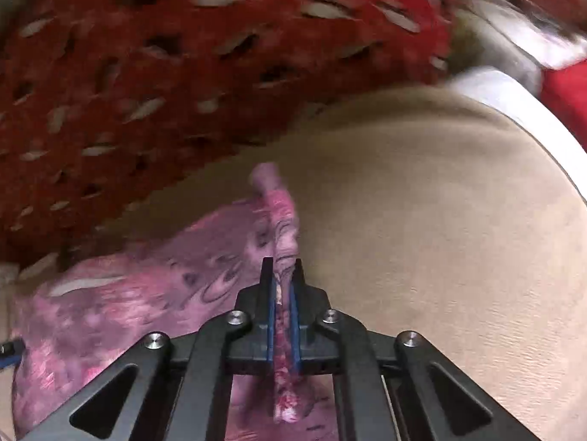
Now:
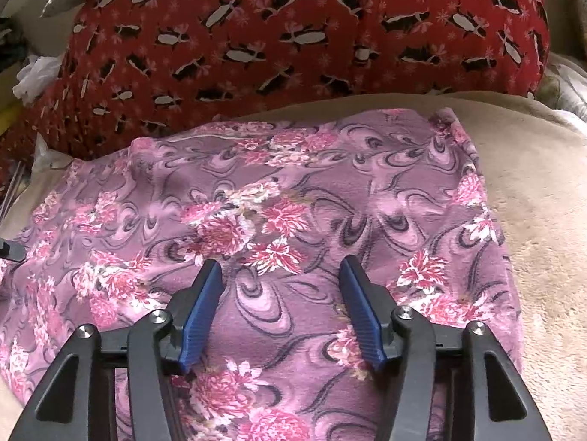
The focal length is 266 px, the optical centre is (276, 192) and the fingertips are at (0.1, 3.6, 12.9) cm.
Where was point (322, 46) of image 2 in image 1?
[164, 111]
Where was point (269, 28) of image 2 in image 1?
[107, 115]
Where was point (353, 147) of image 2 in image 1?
[175, 289]
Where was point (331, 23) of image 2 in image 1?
[161, 83]
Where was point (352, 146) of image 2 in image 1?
[175, 288]
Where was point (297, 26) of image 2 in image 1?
[131, 102]
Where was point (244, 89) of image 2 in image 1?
[116, 178]
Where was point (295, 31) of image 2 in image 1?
[132, 107]
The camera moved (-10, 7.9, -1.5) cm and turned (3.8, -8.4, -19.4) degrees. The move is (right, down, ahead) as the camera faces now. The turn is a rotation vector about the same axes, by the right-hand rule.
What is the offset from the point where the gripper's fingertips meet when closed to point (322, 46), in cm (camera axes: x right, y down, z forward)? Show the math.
Match in image 1: (164, 111)
Lens distortion: too large to triangulate
Depth ≈ 27.4 cm
Right of the camera ≈ 5.3 cm
Down from the camera ≈ -17.1 cm
Offset = (right, down, depth) - fingertips = (5.3, -17.1, 27.4) - (0.1, 3.6, 12.9) = (5.2, -20.7, 14.5) cm
Between the fingers? no
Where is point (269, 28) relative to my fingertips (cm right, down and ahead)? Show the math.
Match in image 1: (107, 115)
Lens distortion: too large to triangulate
Depth ≈ 27.0 cm
Right of the camera ≈ -0.8 cm
Down from the camera ≈ -19.2 cm
Offset = (right, down, depth) - fingertips = (-0.8, -19.2, 27.0) - (0.1, 3.6, 12.9) = (-0.9, -22.8, 14.1) cm
Between the fingers? no
